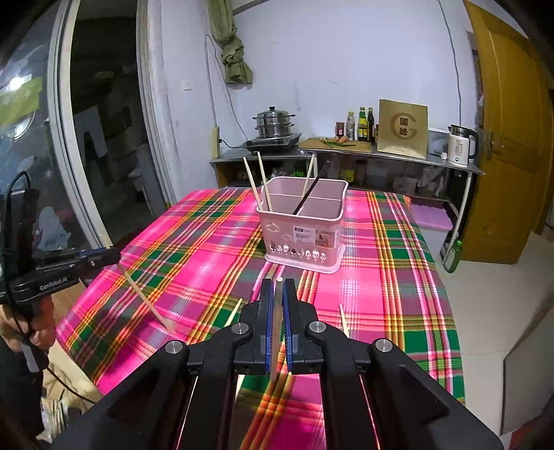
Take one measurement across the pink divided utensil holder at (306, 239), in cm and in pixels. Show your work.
True size: about 14.2 cm
Edge pixels: (260, 222), (343, 227)
Size in the image = sqrt((343 - 260)^2 + (227 - 222)^2) = 83 px
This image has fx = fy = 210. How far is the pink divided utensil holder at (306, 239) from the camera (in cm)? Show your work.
Distance = focal length * true size / size in the image = 210 * 14.2 / 83 = 35.9 cm
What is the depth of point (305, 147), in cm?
117.3
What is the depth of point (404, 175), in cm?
129.1
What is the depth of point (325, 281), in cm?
35.2
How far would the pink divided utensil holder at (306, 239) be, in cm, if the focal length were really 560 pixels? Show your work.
Distance = focal length * true size / size in the image = 560 * 14.2 / 83 = 95.8 cm
